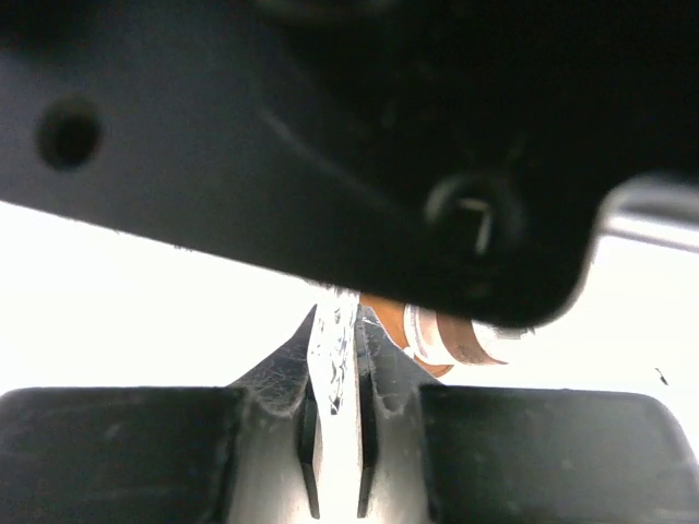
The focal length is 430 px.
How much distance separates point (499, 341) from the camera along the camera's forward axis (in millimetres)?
292

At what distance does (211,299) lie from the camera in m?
0.275

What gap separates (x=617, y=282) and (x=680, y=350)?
0.172m

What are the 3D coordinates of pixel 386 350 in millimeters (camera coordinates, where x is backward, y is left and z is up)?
(-100, -9, -21)

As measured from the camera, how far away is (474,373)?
0.416 metres

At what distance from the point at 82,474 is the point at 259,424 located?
17mm

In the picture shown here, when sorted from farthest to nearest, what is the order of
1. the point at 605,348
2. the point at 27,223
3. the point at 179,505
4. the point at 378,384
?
the point at 605,348, the point at 27,223, the point at 378,384, the point at 179,505

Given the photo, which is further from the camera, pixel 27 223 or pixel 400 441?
pixel 27 223

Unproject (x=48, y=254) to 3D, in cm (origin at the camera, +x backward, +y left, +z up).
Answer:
(-22.6, 15.8, 0.3)

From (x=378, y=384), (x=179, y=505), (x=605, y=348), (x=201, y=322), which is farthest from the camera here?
(x=605, y=348)

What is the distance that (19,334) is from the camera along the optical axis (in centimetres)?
21.1

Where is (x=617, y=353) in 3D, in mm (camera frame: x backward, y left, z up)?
(-651, -413, -142)

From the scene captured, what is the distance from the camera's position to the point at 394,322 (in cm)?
33.5

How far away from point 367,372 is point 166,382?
202 mm

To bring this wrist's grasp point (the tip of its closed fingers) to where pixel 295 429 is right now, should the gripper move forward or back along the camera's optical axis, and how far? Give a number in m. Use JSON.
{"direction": "back", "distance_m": 0.097}

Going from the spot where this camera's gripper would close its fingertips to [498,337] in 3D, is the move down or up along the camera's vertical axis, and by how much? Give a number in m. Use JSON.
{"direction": "down", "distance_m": 0.034}

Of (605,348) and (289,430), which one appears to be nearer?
(289,430)

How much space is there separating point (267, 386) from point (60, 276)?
8.02 inches

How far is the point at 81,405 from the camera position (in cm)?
3.2

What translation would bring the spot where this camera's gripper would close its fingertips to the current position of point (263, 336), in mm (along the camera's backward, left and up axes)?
(-144, 54, -33)

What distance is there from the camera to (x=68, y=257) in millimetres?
232

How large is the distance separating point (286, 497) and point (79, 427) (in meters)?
0.039

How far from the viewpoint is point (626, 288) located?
2.316 ft

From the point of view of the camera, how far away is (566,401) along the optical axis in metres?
0.033

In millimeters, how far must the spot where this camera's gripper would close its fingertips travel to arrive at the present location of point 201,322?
150
